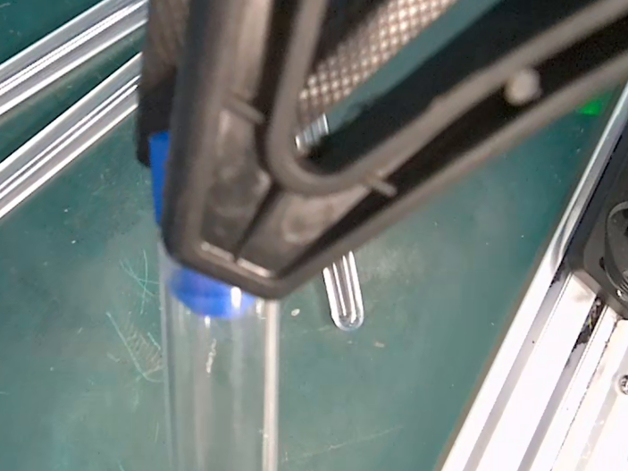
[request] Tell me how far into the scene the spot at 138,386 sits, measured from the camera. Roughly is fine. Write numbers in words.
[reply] two hundred thirty-eight millimetres
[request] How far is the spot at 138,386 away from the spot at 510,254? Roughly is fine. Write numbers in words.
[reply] one hundred ninety-seven millimetres
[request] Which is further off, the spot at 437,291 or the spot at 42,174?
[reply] the spot at 437,291
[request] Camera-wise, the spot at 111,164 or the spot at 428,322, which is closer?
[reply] the spot at 111,164
